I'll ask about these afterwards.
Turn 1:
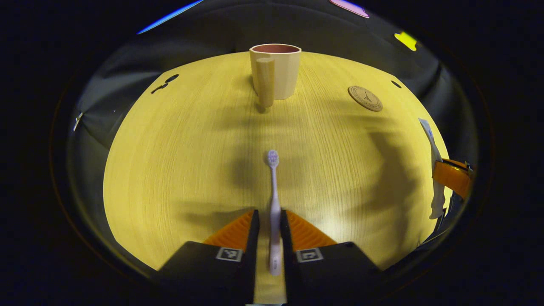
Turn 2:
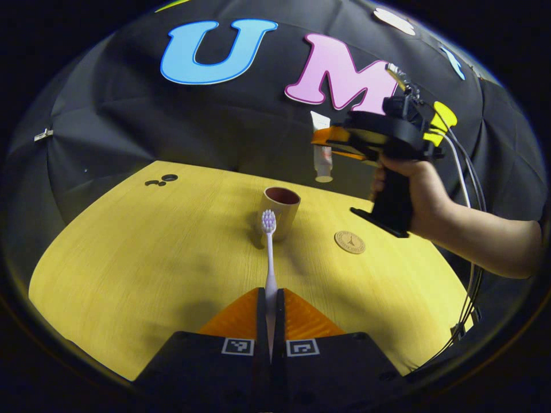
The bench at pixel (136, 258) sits 0.22 m from the camera.
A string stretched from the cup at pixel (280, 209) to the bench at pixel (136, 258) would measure 0.27 m.
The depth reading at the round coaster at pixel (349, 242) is 0.42 m.
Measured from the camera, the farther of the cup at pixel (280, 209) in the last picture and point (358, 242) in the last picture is point (358, 242) in the last picture.
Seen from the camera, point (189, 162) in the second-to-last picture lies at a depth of 0.16 m.
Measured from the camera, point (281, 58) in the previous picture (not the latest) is 0.14 m away.
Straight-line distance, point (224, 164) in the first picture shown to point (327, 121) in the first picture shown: 0.16 m.
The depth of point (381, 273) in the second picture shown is 0.34 m.
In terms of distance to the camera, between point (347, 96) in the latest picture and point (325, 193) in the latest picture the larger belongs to point (325, 193) in the latest picture.
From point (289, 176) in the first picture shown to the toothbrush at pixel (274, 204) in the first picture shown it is 0.04 m.
